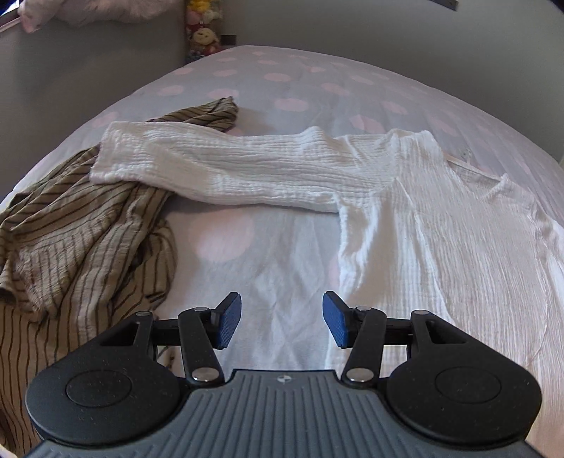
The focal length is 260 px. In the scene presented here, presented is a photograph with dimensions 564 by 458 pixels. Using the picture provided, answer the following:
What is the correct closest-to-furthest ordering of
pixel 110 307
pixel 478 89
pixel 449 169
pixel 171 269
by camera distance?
pixel 110 307 < pixel 171 269 < pixel 449 169 < pixel 478 89

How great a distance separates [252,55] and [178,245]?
32.87 inches

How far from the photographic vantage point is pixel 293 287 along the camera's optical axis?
9.18 inches

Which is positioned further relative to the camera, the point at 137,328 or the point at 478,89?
the point at 478,89

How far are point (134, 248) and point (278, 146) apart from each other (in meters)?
0.244

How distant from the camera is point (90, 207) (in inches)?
8.73

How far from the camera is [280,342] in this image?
0.199m

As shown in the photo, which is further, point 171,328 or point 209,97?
point 209,97

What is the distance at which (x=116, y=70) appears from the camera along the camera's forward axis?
3.387 ft

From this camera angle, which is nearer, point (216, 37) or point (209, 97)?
point (209, 97)

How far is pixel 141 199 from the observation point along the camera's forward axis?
0.238 m

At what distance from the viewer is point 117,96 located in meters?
1.126

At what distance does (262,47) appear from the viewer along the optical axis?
90.6 cm

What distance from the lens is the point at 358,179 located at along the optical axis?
32.7cm

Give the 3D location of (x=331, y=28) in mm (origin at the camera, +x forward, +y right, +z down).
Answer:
(1324, 319, -1359)

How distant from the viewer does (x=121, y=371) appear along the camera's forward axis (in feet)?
0.173

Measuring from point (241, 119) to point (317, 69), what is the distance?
17.15 inches

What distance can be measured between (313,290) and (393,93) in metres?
0.673

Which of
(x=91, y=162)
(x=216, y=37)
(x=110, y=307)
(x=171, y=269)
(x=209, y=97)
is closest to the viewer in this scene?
(x=110, y=307)

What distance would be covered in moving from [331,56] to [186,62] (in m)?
1.296

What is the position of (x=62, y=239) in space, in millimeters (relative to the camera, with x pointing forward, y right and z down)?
(190, -217, 6)

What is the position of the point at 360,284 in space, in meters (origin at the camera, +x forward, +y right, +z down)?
(0.236, 0.072, 0.048)

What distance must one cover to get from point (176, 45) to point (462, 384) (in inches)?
82.55
